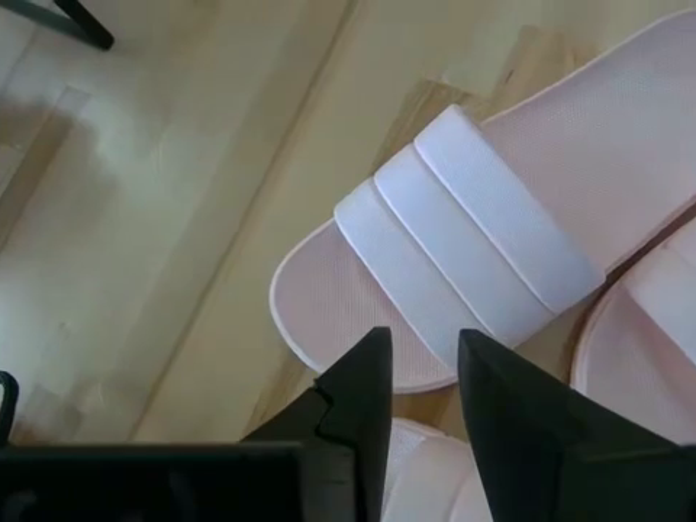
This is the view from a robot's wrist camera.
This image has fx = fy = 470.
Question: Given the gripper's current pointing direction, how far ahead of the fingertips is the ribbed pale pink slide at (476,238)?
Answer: 7.7 centimetres

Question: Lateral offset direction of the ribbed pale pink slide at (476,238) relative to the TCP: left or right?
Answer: Right

